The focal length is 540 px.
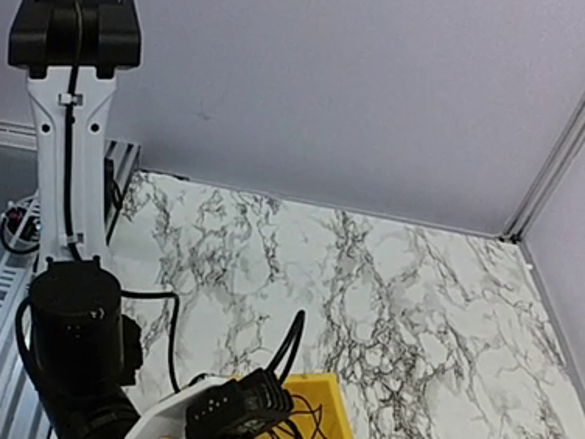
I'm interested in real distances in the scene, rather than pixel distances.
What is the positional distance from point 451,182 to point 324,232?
0.281 m

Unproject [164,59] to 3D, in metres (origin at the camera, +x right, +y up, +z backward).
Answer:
(-0.197, 0.246, -0.787)

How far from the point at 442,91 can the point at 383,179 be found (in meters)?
0.195

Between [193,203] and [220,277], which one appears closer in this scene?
[220,277]

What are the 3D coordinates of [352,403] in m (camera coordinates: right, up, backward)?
(0.072, -0.218, -0.611)

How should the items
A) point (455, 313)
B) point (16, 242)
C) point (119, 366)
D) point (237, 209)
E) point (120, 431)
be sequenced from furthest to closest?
point (237, 209), point (455, 313), point (16, 242), point (119, 366), point (120, 431)

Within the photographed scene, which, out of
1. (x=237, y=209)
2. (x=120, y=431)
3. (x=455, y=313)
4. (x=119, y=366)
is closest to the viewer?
(x=120, y=431)

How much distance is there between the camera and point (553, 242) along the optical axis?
0.897 m

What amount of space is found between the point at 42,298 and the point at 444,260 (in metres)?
0.702

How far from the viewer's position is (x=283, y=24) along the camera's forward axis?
0.757 m

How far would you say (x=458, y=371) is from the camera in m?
0.691

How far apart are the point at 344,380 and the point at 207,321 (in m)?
0.183

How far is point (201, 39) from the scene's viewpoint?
768 mm

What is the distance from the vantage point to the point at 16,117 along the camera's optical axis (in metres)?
0.824

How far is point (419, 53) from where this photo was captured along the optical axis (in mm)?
790

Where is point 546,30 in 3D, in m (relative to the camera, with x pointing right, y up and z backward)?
(0.410, 0.299, -0.759)

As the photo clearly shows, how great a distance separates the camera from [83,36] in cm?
32.2

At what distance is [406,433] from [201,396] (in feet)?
1.355

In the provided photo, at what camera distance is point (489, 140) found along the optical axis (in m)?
0.895

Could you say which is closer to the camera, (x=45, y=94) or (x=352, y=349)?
(x=45, y=94)

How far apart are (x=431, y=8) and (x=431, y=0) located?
0.013 meters

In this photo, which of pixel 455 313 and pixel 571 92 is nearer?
pixel 455 313

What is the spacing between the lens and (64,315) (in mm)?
278
